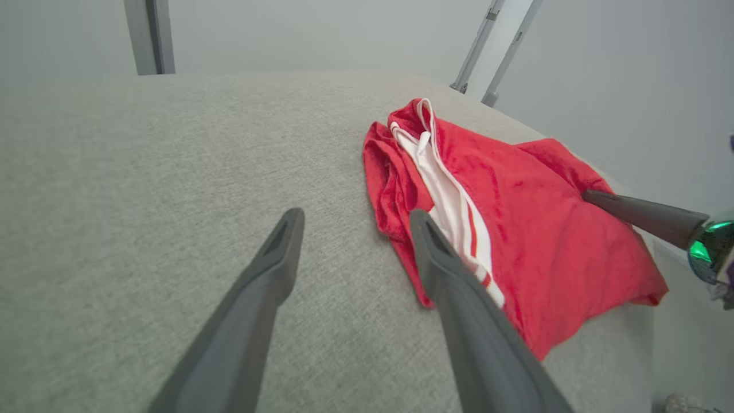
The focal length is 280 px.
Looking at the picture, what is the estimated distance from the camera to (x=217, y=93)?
252mm

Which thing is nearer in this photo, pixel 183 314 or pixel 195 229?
pixel 183 314

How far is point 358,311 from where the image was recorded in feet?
0.418

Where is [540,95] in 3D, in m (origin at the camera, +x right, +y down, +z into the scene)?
(0.646, -0.382, 1.025)

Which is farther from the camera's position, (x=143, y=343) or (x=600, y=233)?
(x=600, y=233)

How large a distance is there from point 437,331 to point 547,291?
7.7 centimetres

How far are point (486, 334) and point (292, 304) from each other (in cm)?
8.6

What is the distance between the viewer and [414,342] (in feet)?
0.407

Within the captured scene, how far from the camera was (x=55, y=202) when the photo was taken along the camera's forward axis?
12.8cm

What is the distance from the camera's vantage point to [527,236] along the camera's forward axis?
18.5cm

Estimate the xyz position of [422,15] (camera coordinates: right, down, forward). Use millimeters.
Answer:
(171, -558, 843)

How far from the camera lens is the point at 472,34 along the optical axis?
1052 millimetres

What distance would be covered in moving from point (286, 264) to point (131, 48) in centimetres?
61.0

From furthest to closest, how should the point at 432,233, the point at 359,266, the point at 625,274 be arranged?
the point at 625,274 > the point at 359,266 > the point at 432,233

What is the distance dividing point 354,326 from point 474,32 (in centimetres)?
122.8

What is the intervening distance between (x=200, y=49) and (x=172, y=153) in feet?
1.614

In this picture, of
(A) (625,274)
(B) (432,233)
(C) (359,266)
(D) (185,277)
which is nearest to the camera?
(B) (432,233)

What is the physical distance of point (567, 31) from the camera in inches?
35.77

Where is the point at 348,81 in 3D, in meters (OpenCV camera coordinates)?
(-0.022, -0.148, 0.355)

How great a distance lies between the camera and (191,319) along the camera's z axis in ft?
0.353

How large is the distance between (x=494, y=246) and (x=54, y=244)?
21.7 cm

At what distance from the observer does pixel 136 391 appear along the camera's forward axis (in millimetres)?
87

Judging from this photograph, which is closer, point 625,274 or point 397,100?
point 625,274
